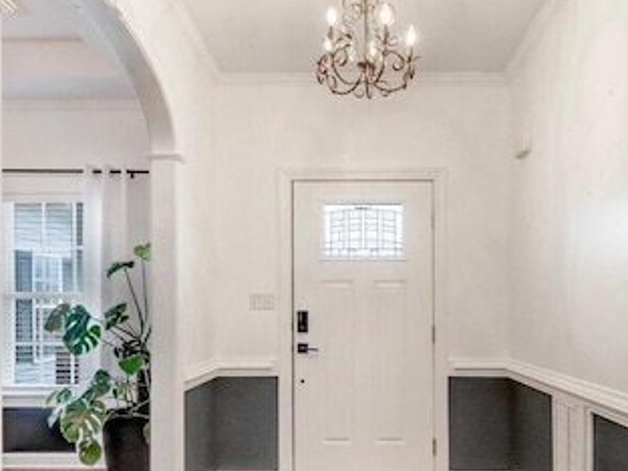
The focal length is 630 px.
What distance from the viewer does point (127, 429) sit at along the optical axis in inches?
161

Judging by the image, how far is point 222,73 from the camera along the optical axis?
4.38 m

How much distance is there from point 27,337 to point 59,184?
1.18 meters

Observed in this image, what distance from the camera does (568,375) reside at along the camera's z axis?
2.94 metres

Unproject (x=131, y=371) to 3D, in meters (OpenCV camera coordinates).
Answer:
(-1.15, 0.88, 4.07)

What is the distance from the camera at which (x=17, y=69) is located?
4.45 meters

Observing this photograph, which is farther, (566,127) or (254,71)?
(254,71)

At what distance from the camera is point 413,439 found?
13.4 feet

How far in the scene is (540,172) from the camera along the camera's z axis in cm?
354

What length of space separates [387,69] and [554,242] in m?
1.66

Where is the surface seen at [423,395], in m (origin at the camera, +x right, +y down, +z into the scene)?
(0.74, 1.08, 4.13)

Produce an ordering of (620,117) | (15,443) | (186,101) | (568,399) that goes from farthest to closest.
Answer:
(15,443), (186,101), (568,399), (620,117)

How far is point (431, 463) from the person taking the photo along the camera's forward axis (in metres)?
4.06

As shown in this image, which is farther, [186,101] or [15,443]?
[15,443]

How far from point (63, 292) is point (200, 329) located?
1.61 meters

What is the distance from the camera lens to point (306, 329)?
4220 mm

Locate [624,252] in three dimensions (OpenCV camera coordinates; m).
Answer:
(1.21, 0.07, 2.38)

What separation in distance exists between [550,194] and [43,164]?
3676 mm

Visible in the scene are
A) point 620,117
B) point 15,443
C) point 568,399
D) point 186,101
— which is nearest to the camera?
point 620,117

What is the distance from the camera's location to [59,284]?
4.94 meters

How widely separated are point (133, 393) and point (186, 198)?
171 centimetres

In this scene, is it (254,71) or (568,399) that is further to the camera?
(254,71)

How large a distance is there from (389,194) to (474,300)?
91 cm
